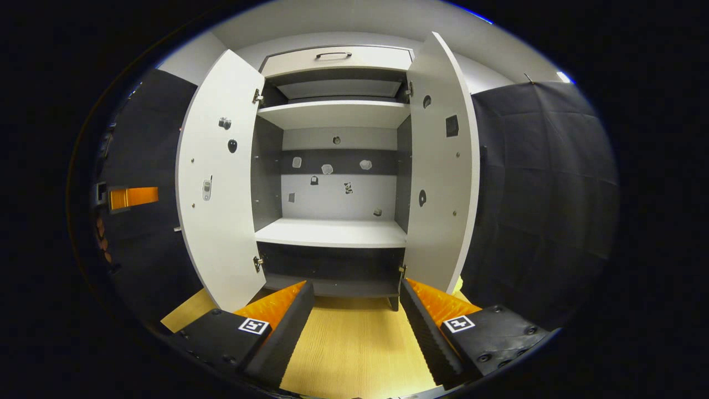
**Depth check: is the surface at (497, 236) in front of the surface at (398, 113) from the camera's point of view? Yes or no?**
no

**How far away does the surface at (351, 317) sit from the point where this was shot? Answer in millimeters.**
491 mm

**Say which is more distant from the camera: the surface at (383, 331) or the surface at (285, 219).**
the surface at (285, 219)

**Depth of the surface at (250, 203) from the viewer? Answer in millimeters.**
445 mm

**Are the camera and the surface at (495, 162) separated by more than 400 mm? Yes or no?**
yes

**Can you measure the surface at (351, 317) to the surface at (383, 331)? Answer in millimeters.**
126 mm

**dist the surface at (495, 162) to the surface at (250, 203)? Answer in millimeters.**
1121 mm

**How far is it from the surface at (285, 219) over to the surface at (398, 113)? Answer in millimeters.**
626 mm

